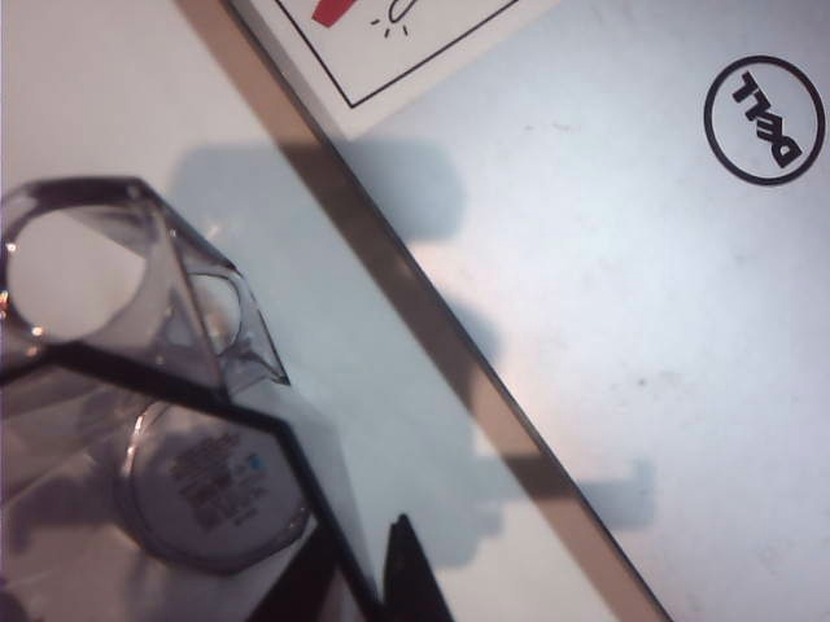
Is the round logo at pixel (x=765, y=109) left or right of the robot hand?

right

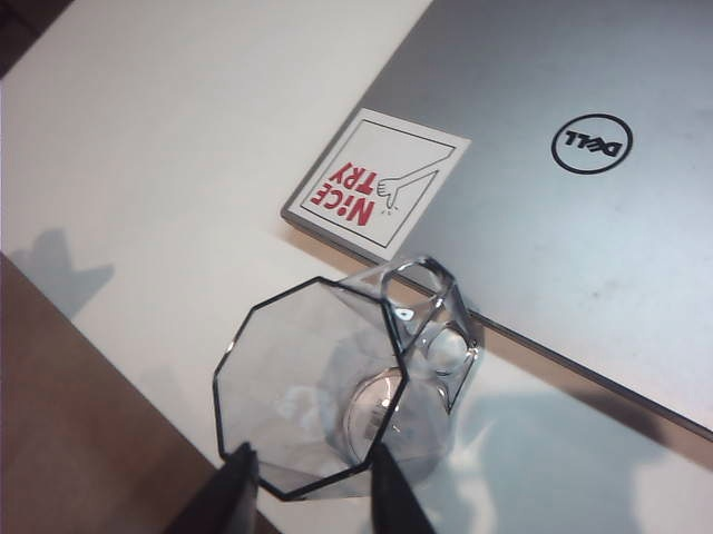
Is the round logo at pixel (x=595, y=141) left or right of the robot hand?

right

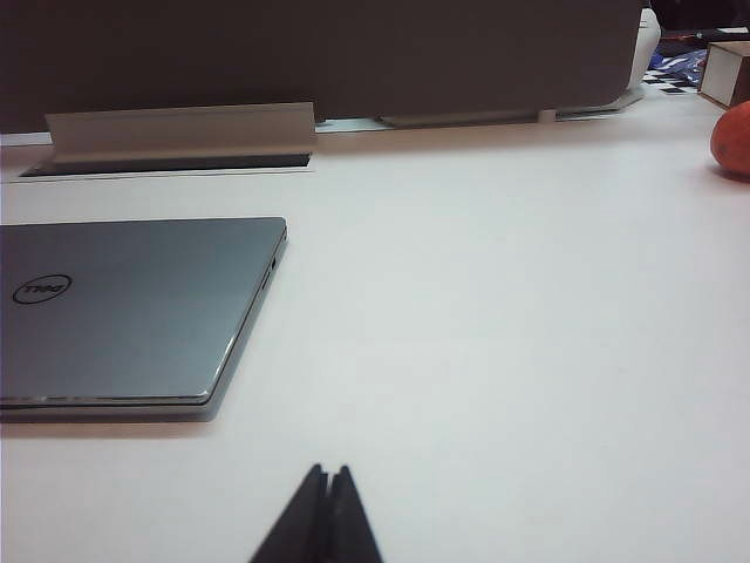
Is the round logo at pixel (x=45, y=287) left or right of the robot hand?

left

